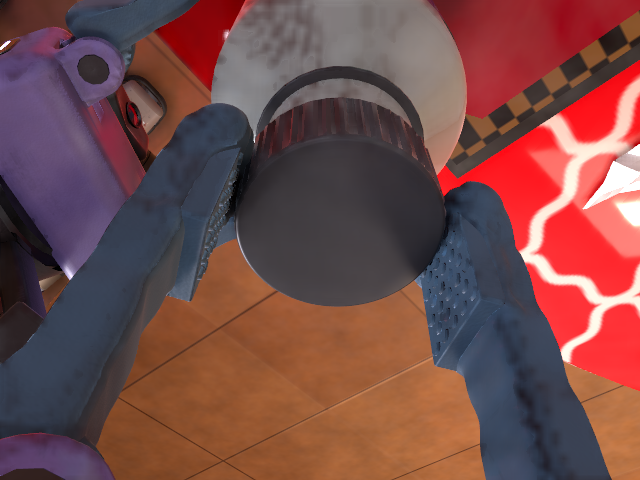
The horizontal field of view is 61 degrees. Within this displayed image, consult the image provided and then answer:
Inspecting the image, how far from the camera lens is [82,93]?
6.88 inches

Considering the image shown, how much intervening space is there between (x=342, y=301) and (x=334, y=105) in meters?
0.048

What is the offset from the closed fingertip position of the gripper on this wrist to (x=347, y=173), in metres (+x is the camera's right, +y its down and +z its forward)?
(0.001, -0.004, -0.021)

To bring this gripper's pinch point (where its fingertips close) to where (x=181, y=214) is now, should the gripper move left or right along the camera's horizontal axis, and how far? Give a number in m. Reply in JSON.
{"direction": "left", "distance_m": 0.029}

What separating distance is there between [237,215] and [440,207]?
45 mm

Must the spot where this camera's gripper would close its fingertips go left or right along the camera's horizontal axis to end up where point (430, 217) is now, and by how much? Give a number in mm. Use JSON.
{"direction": "right", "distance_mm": 20}

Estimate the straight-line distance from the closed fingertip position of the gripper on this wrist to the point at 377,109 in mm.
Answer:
24

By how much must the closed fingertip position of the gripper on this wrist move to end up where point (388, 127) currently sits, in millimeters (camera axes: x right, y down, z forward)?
(10, -14, -16)

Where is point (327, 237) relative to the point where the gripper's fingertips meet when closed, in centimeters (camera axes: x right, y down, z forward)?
(-0.3, 1.0, -1.1)

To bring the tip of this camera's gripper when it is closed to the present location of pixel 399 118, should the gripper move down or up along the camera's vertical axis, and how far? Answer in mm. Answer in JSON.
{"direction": "up", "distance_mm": 18}

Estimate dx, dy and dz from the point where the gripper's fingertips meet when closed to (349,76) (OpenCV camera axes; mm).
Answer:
(3, -32, 6)

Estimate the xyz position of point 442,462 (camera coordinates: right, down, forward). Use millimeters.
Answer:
(417, 758, 1861)

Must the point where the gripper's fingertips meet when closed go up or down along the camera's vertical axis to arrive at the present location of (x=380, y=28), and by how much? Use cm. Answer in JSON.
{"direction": "up", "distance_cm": 4.7}

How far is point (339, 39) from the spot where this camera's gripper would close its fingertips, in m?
0.044

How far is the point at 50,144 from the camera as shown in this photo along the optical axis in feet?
0.556

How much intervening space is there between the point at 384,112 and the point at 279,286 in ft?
0.158

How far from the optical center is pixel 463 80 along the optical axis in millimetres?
165

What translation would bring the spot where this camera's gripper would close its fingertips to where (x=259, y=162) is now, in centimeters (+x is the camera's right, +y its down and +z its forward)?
(-1.7, -0.6, -2.0)

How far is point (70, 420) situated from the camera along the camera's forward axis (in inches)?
2.49

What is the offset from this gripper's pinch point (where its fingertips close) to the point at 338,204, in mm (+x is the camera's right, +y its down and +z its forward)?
(-1, 3, -16)
